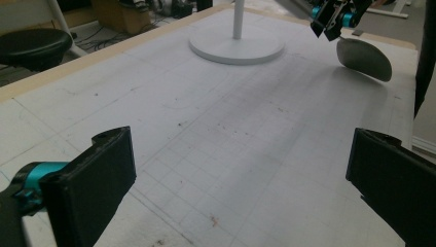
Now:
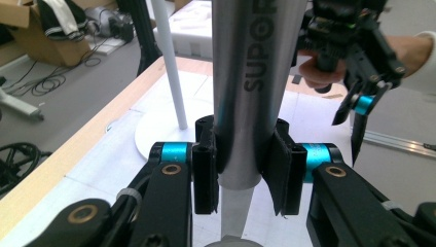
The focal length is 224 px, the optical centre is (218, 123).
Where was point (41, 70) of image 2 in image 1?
[106, 33]
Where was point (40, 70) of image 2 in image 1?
[105, 33]
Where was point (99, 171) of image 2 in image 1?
[153, 53]
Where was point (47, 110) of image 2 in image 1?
hidden
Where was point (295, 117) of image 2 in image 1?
hidden
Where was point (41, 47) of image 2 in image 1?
[111, 13]
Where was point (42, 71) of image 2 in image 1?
[106, 34]
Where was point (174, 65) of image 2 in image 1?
out of view
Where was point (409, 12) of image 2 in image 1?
out of view
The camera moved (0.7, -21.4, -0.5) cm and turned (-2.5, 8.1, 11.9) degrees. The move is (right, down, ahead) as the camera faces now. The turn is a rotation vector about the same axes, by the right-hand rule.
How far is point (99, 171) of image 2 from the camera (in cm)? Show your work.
Match in image 1: (153, 53)
Lens distortion: small
Without the rotation = (153, 53) rotated by (2.5, -8.1, -11.9) degrees = (101, 57)
Shift in y = 57 - 171 = -114 px
Pixels from centre = 57 - 123 = -66 px
Depth = (focal length * move down - pixels from centre * move ahead) / shift = (224 * (-21.4) - (-66) * (-0.5)) / (-114) = (-4793.6 - 33) / (-114) = -4826.6 / (-114) = 42.3 cm
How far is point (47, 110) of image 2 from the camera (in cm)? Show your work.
Match in image 1: hidden, so can't triangulate
Estimated depth ≈ 153.1 cm
